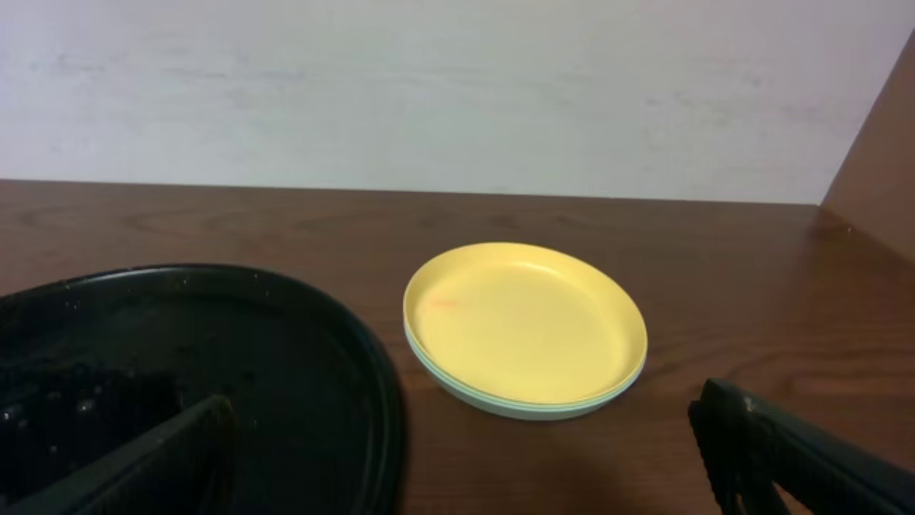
Current distance from fingertips to the yellow plate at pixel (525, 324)? I need it in m.
Answer:
0.288 m.
